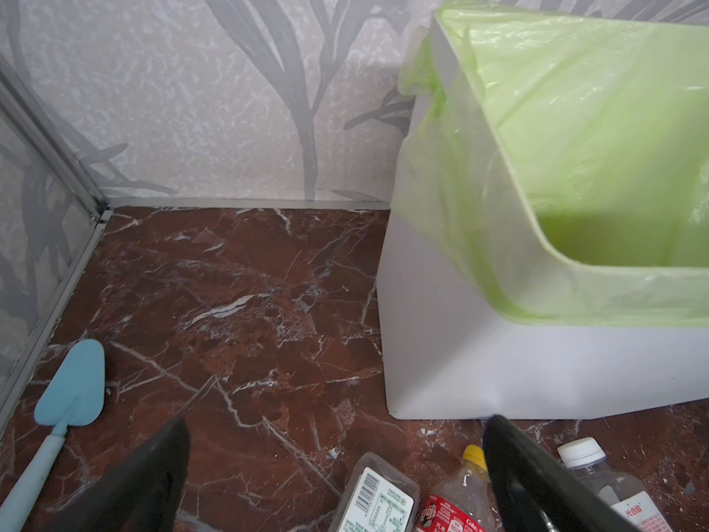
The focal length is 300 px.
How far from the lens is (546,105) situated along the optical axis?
27.7 cm

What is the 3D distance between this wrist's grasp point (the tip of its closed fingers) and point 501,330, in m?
0.091

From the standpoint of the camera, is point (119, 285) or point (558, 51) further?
point (119, 285)

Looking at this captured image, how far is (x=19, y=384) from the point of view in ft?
1.138

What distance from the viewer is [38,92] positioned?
14.91 inches

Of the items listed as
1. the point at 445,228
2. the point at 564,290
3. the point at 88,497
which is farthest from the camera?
the point at 445,228

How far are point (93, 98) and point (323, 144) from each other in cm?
32.9

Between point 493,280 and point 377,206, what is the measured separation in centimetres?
43.8

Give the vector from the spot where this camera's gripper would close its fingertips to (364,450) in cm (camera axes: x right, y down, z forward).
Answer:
(1.7, 14.7, 25.0)

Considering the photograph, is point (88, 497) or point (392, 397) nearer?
point (88, 497)

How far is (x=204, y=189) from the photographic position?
20.98 inches

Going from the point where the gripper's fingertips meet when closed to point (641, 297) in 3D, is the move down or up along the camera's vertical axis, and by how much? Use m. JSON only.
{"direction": "up", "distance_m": 0.040}

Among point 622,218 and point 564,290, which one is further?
point 622,218

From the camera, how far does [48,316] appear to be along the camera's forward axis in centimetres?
42.8

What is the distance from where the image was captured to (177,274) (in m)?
0.437

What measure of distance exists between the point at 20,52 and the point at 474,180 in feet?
1.816

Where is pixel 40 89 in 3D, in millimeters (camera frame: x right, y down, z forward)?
(-425, -224, 377)

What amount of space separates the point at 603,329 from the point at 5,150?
25.72 inches

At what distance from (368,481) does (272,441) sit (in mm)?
116

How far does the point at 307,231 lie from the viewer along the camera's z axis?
0.507m

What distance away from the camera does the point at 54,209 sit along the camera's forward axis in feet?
1.477

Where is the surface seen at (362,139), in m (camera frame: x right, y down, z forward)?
(0.012, -0.193, 0.488)

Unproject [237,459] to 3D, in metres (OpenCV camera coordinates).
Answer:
(-0.131, 0.200, 0.324)

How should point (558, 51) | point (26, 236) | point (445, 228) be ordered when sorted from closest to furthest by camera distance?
point (445, 228)
point (558, 51)
point (26, 236)

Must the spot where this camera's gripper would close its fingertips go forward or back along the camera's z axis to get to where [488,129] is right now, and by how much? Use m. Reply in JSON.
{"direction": "forward", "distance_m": 0.043}

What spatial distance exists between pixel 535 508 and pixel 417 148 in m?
0.171

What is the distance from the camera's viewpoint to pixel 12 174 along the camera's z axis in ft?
1.265
